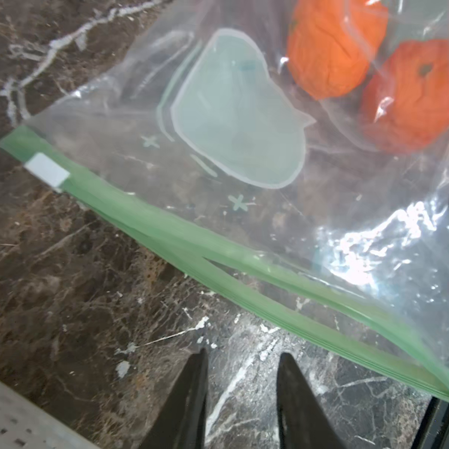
<question>side-to-side offset of the bright orange @ column 329, row 58 from fingertips
(in mm)</question>
<answer>63 millimeters right</answer>
<question>if the hand moves 300 millimeters straight ahead, does it still fall short of the bright orange @ column 329, row 58
Return a boolean.</question>
<answer>false</answer>
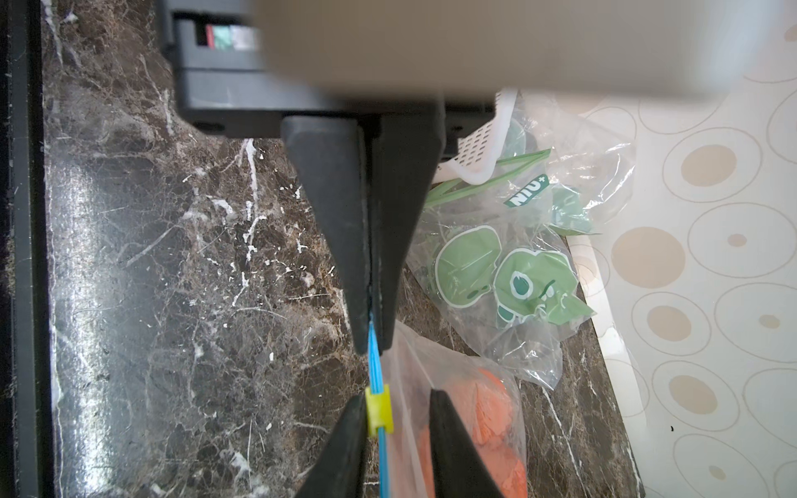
<question>side-to-side offset of the green label from fingertips
(in mm)</question>
<answer>183 millimeters right</answer>
<question>if the hand moves 200 millimeters straight ahead, does it still fall short of the green label
Return a boolean.</question>
<answer>true</answer>
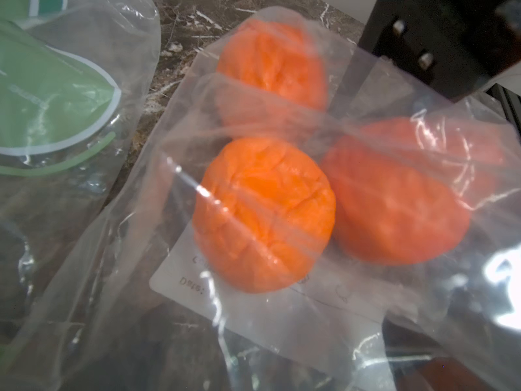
<question>side-to-side offset of the orange @ column 271, row 57 from fingertips
(in mm)</question>
<answer>2 millimeters left</answer>
<question>if the hand moves 200 millimeters straight ahead, does it still fall short of the orange @ column 271, row 57
Return a boolean.</question>
<answer>false</answer>
